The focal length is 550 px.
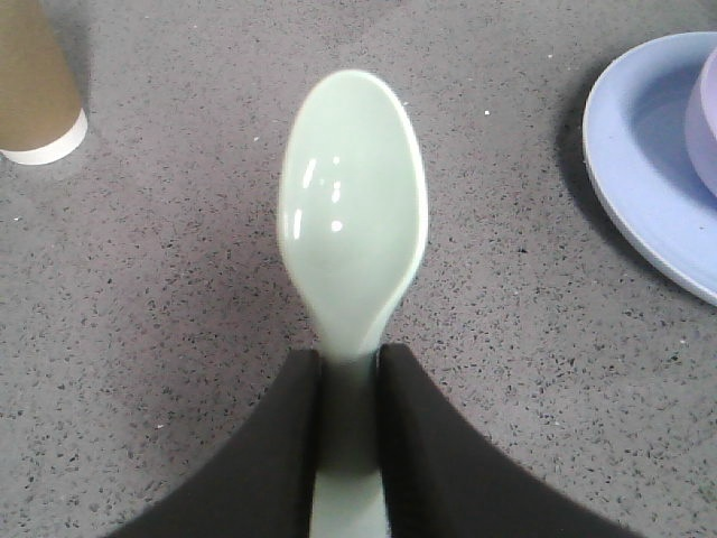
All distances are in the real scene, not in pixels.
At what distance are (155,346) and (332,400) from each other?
215 mm

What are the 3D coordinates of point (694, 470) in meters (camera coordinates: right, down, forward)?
(0.170, 0.107, 0.268)

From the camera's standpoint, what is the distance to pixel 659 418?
27.9cm

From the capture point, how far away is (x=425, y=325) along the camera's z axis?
304 millimetres

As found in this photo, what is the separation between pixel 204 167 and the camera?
0.363 meters

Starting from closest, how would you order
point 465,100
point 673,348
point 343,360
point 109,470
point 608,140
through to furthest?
point 343,360 < point 109,470 < point 673,348 < point 608,140 < point 465,100

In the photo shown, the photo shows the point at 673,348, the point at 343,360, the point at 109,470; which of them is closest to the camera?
the point at 343,360

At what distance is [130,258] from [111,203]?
0.045m

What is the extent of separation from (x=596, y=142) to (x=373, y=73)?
0.162 m

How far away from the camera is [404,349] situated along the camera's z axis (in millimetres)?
117

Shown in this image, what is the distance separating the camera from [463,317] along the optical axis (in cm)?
30.7

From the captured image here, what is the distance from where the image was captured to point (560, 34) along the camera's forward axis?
16.76 inches

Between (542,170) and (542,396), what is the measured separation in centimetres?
14.8

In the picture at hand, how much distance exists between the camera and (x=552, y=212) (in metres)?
0.342

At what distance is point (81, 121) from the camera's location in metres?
0.372

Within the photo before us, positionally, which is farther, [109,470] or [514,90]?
[514,90]

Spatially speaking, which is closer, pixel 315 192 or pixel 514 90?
pixel 315 192

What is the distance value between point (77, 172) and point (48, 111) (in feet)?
0.134

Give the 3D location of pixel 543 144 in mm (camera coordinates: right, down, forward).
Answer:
(135, -69, 370)

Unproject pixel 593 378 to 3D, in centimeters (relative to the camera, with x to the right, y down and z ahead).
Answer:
(13.1, 6.8, 29.0)

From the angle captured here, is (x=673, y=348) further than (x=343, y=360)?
Yes

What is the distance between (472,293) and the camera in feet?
1.032

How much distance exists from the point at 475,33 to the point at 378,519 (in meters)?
0.397
